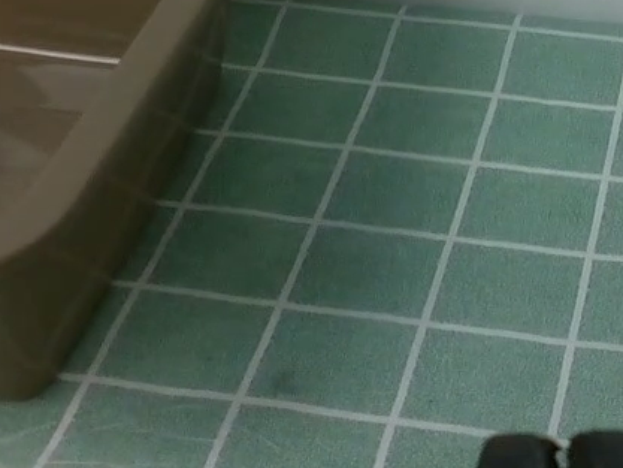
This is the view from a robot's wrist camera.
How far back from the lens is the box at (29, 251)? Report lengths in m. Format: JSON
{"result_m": 0.349}

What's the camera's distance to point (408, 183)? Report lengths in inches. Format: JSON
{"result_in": 19.0}

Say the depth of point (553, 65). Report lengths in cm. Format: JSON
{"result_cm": 52.3}

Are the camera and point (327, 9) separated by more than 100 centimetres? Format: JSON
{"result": false}

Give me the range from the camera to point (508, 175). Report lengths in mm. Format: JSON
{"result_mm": 480}

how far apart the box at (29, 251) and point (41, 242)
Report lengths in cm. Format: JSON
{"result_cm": 0.4}

